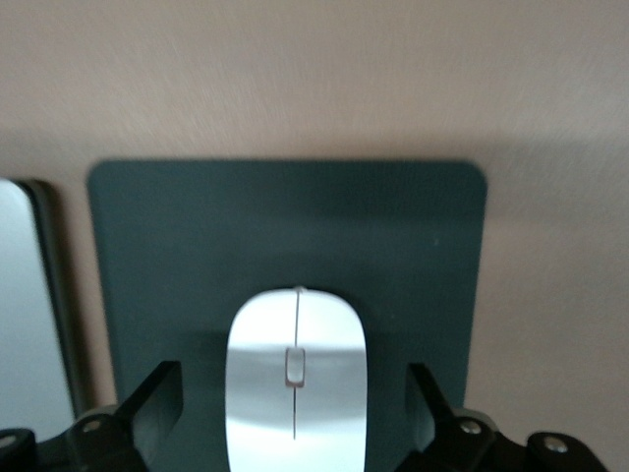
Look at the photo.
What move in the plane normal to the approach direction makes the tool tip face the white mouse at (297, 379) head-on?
right by 0.2 centimetres; up by 0.6 centimetres
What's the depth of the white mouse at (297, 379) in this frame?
15.5 centimetres
